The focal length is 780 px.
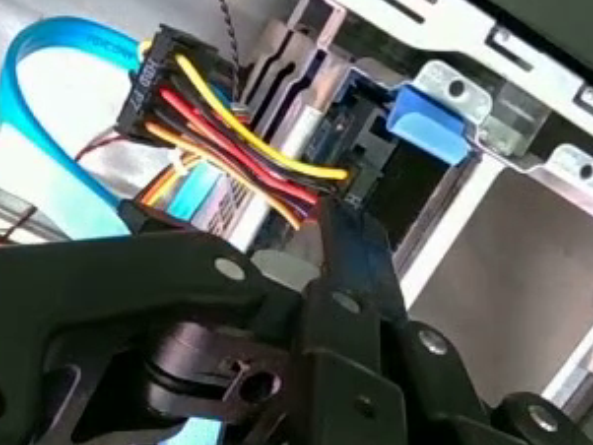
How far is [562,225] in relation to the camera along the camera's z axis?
0.235 m

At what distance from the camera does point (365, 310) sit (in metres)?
0.123

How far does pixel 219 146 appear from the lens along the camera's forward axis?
15.9 cm

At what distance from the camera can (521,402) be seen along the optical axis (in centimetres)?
12.2

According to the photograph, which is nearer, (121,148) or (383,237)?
(383,237)

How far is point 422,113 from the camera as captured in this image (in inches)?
6.24

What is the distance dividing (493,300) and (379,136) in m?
0.111

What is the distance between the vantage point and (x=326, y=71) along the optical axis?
18.5 centimetres

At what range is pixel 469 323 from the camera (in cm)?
26.5

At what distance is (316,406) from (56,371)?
0.032 m

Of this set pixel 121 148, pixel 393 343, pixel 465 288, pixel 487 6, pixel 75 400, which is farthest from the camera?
pixel 121 148

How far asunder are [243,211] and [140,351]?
0.074 meters

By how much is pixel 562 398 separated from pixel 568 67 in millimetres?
75

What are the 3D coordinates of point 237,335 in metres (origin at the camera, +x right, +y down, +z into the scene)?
(-0.008, 0.016, 0.109)

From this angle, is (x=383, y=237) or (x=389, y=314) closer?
(x=389, y=314)

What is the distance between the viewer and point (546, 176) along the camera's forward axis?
0.579ft

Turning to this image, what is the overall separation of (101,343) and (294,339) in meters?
0.028

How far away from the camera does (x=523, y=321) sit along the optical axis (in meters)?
0.235

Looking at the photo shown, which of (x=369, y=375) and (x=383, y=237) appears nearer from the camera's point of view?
(x=369, y=375)

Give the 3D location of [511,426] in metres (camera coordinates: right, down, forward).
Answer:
(0.032, 0.031, 0.115)

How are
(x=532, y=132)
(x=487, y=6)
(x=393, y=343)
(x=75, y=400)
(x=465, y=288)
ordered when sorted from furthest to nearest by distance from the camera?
(x=465, y=288)
(x=532, y=132)
(x=487, y=6)
(x=393, y=343)
(x=75, y=400)

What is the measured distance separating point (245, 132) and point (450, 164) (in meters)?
0.045

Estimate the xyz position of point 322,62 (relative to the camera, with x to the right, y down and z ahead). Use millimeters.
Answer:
(6, -39, 198)
